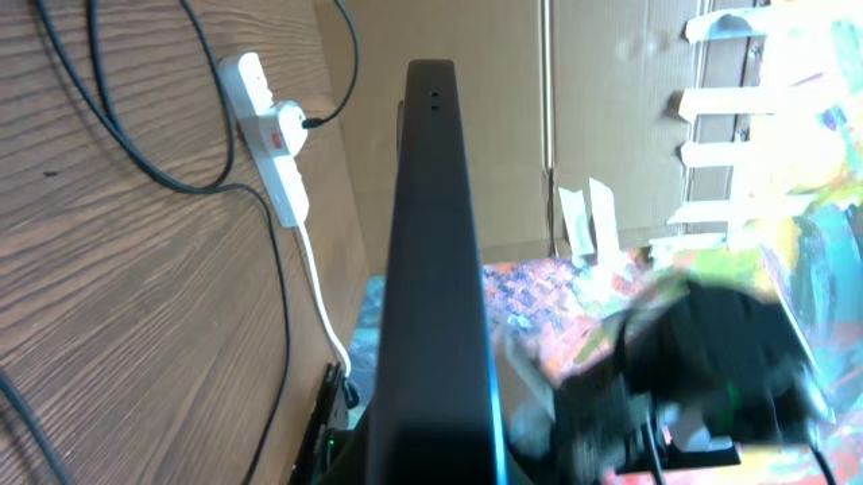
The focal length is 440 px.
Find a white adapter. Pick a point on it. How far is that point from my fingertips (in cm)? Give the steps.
Where the fingertips would meet: at (428, 398), depth ≈ 9.5 cm
White adapter: at (271, 120), depth ≈ 46.1 cm
Forward = object depth - fingertip depth = 46.1 - 9.5 = 36.6 cm
Right of the fingertips ≈ -16.9 cm
Down from the fingertips ≈ -16.4 cm
Distance = √(forward² + right² + down²) = √(36.6² + (-16.9)² + (-16.4)²) = 43.5 cm
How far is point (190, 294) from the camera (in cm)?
35.5
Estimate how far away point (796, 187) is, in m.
0.996
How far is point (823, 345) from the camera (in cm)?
120.0
